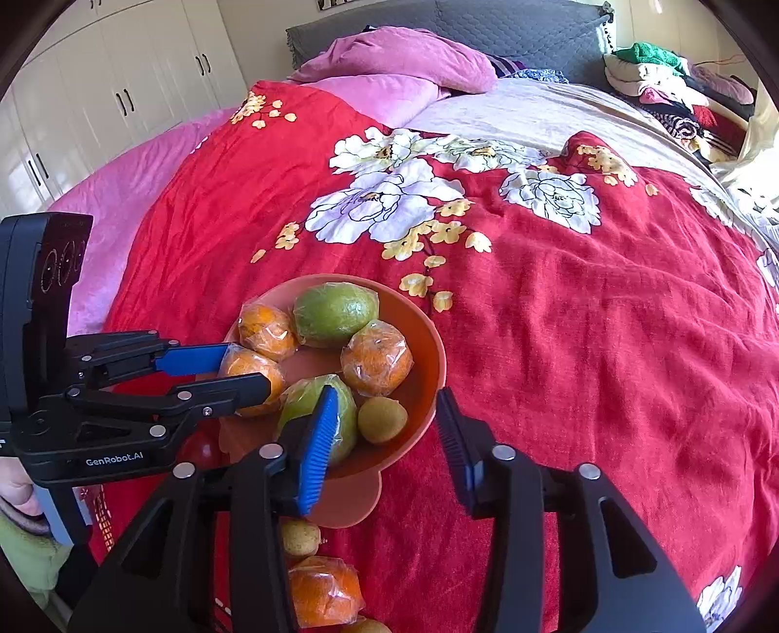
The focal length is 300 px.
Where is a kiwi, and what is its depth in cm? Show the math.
Pixel: (382, 419)
Edges: (363, 401), (396, 436)
Size in pixels = sqrt((396 - 363)^2 + (436 - 401)^2) = 48 px
True size: about 2.4 cm
Distance = focal length * true size / size in pixels = 300 * 2.4 / 48 = 15.0 cm
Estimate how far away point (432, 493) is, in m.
0.120
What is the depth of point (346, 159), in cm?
38.2
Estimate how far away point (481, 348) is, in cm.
16.3
